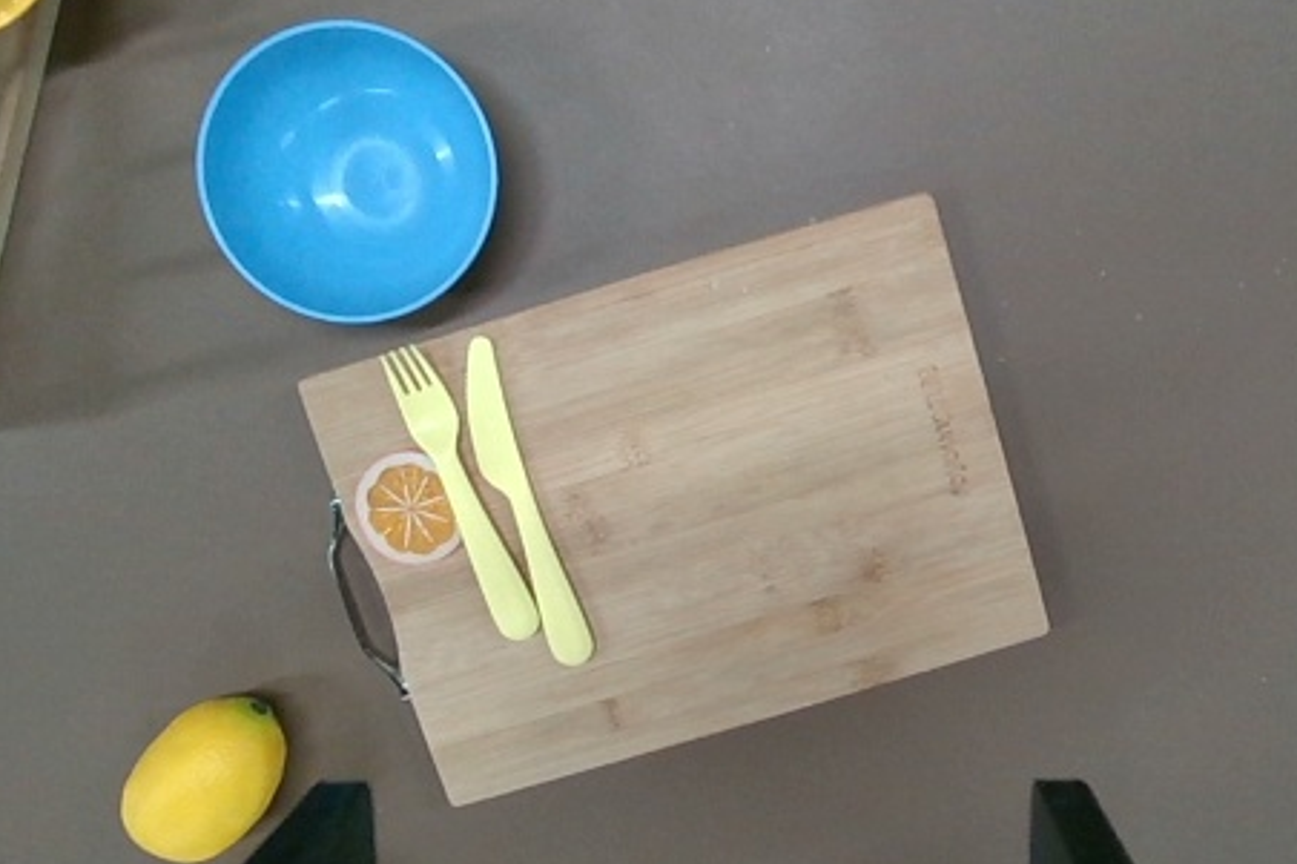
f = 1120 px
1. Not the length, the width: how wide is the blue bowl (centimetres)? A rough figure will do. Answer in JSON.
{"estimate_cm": 13}
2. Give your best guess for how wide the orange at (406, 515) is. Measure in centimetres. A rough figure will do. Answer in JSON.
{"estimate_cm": 5}
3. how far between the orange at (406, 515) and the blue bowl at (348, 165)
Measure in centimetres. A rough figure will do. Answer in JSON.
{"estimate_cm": 17}
